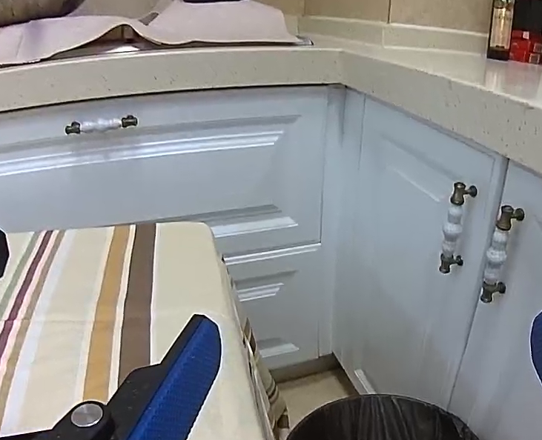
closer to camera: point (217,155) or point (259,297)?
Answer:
point (217,155)
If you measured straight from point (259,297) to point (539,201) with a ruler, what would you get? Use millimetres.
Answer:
621
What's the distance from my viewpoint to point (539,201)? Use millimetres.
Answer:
388
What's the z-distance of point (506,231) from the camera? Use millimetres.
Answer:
414
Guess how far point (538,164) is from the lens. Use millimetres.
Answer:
351
